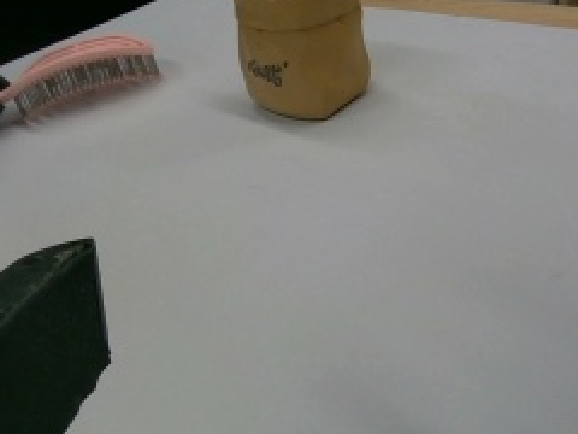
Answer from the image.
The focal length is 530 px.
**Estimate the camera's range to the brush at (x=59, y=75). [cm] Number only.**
42

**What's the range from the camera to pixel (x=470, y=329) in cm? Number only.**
18

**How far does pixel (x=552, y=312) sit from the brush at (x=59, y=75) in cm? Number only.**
39

